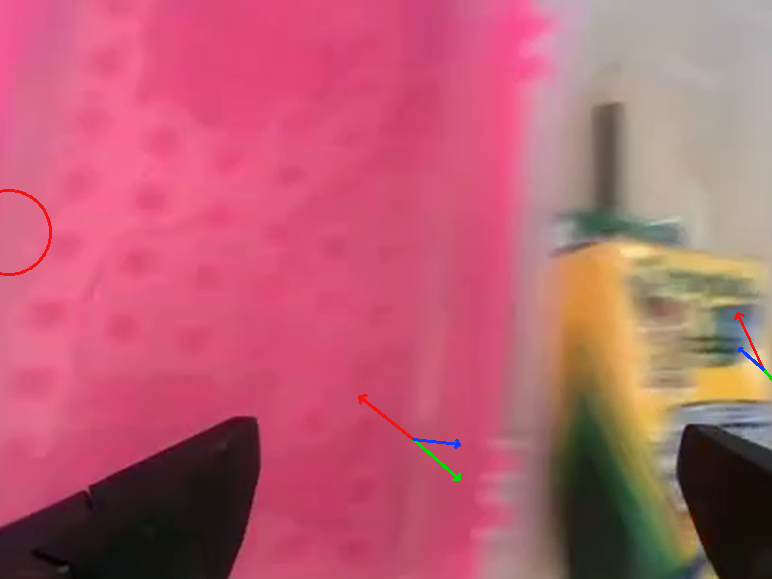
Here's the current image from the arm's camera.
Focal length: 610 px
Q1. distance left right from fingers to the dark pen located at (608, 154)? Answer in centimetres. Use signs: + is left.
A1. -5.9

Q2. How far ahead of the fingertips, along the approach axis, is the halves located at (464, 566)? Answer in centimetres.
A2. 5.2

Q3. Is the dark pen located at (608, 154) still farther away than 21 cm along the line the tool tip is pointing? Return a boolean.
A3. False

